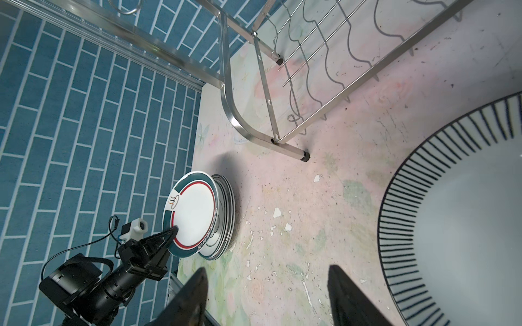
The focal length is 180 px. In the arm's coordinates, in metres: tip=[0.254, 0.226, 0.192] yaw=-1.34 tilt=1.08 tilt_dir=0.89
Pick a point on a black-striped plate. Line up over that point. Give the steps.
Black-striped plate: at (450, 230)
Spot straight below the gripper: (385, 251)
Offset right in the image ≈ 0.061 m
Offset up in the image ≈ 0.022 m
Image right, in the arm's axes = (cos(yaw), sin(yaw)) = (cos(-1.34), sin(-1.34)) = (0.229, -0.973)
Image up, in the arm's axes = (-sin(yaw), cos(yaw)) = (0.973, 0.229)
Move = offset right × image right + offset up × image up = 0.061 × (0.229, -0.973) + 0.022 × (0.973, 0.229) = (0.035, -0.054) m
Target = tip + move = (0.254, 0.226) + (0.035, -0.054) = (0.289, 0.172) m
Distance to move = √(0.035² + (-0.054)²) = 0.064 m
Lined up before moving (within 0.02 m)? 0.064 ≥ 0.02, so no
